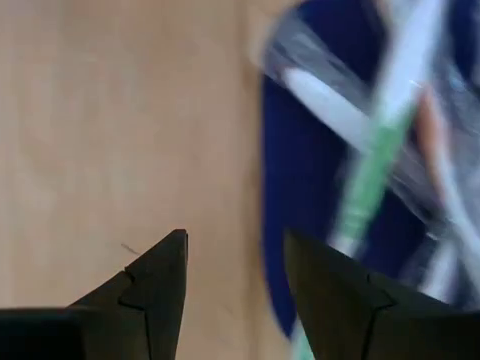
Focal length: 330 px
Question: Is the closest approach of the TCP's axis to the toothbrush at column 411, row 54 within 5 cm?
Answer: no

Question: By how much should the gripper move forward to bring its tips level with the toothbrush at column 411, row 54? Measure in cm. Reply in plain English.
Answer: Projected onto the approach axis, the distance from the fingertips to the toothbrush at column 411, row 54 comes to 5.1 cm.

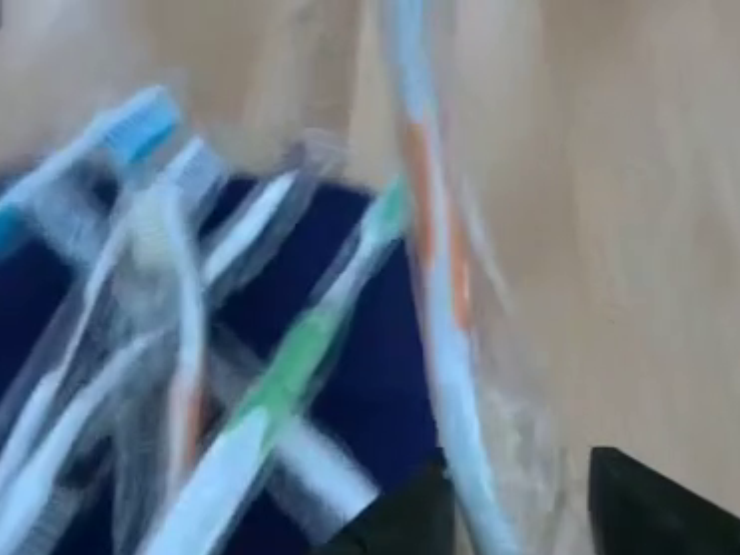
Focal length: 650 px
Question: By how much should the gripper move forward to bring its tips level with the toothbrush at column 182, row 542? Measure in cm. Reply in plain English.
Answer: Projected onto the approach axis, the distance from the fingertips to the toothbrush at column 182, row 542 comes to 3.6 cm.

